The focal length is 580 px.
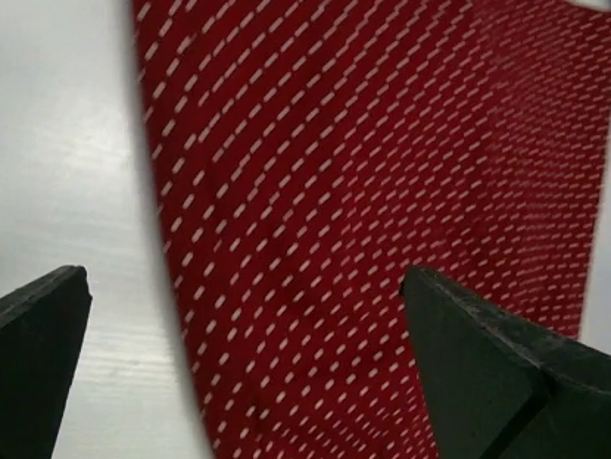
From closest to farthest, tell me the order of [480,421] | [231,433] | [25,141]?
1. [480,421]
2. [25,141]
3. [231,433]

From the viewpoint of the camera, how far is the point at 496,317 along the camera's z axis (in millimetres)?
107

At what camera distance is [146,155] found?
27.4 centimetres

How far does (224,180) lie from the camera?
11.60 inches

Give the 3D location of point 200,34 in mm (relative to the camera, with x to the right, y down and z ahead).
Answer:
(-52, -96, 279)

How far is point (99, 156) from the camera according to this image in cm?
25.8

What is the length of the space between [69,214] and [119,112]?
0.172 feet

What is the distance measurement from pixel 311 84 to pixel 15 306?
0.24 metres

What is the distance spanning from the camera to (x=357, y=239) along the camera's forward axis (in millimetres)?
359

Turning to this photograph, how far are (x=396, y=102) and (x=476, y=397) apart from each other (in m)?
0.29

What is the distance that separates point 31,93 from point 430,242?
27.3 centimetres

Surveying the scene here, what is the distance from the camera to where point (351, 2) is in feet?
1.10

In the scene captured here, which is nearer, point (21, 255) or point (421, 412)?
point (21, 255)

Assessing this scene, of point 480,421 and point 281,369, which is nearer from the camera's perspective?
point 480,421

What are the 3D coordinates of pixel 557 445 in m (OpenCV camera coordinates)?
(0.032, 0.028, 0.076)

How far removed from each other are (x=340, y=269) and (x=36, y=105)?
0.19 meters

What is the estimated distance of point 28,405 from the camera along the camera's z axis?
110mm

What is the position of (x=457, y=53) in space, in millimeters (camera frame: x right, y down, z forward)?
(104, -122, 402)

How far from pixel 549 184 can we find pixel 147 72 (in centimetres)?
37.6

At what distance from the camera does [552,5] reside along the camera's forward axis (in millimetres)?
489

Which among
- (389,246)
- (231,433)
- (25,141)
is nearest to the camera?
(25,141)

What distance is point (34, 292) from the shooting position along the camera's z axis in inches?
4.65
